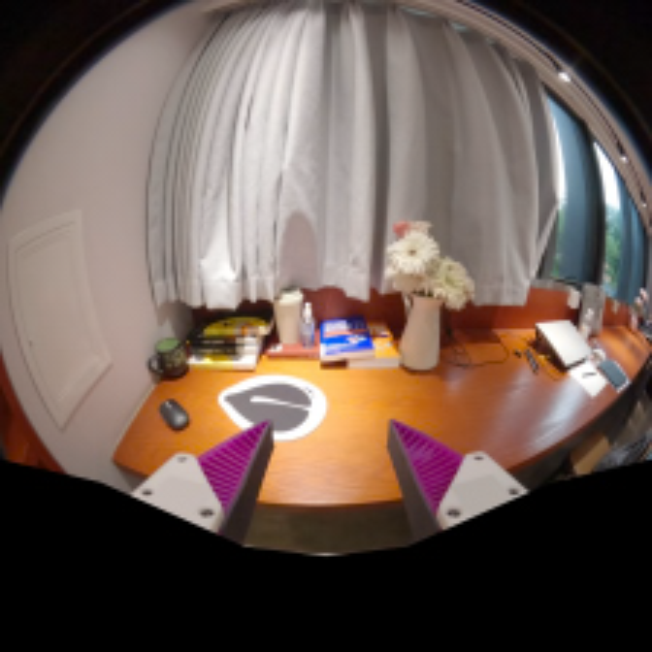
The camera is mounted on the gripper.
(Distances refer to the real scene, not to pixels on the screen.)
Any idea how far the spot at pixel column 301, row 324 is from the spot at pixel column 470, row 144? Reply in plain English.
The spot at pixel column 470, row 144 lies at a distance from the spot at pixel column 301, row 324 of about 79.5 centimeters.
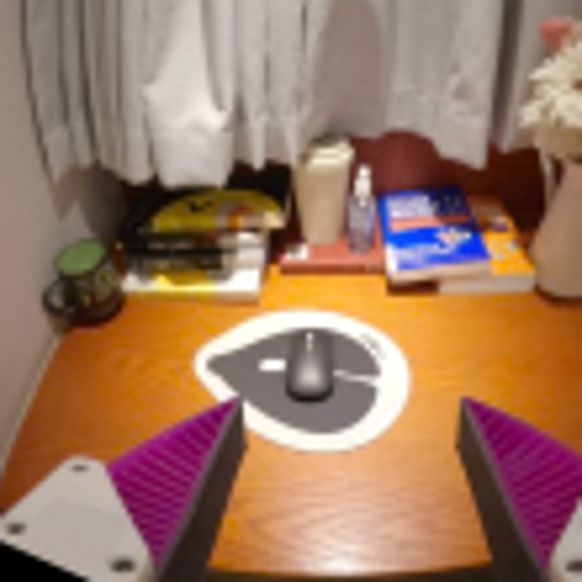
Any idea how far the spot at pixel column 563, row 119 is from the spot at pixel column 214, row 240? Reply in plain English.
The spot at pixel column 214, row 240 lies at a distance from the spot at pixel column 563, row 119 of about 49.8 centimeters.
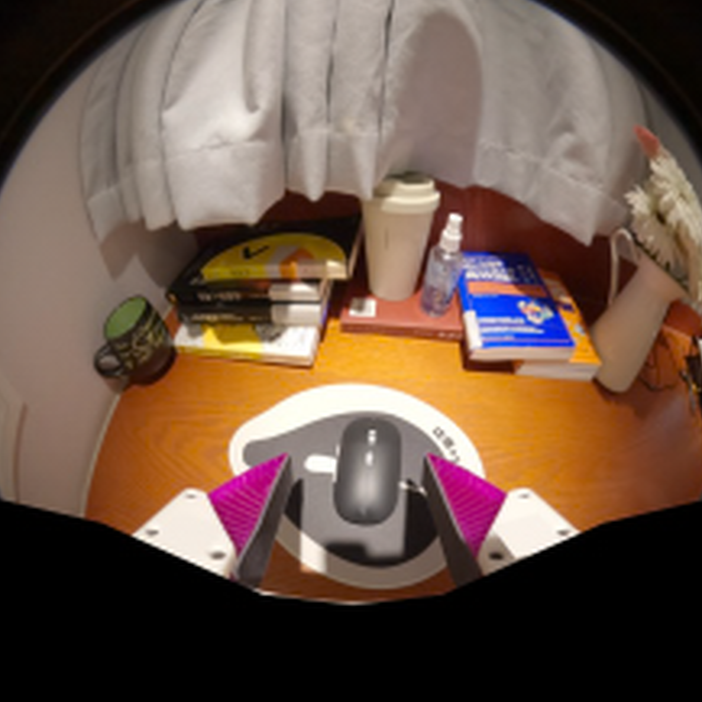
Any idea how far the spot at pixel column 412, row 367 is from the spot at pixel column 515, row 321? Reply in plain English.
The spot at pixel column 515, row 321 lies at a distance from the spot at pixel column 412, row 367 of about 14.6 centimeters.
